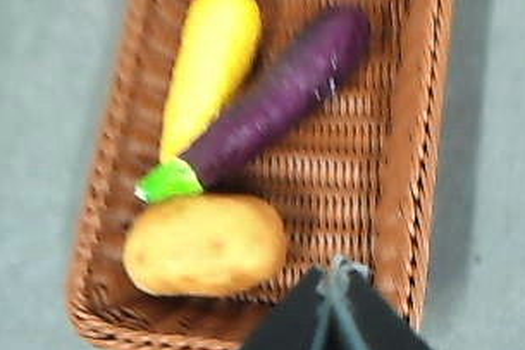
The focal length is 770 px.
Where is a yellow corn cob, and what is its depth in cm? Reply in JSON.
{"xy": [209, 59], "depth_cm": 45.3}
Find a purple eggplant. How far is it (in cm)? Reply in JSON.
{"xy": [276, 97], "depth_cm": 43.0}
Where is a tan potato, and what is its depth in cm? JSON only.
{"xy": [205, 245], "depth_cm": 40.9}
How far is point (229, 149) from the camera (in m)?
0.422
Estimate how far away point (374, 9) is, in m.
0.494
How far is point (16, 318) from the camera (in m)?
0.491
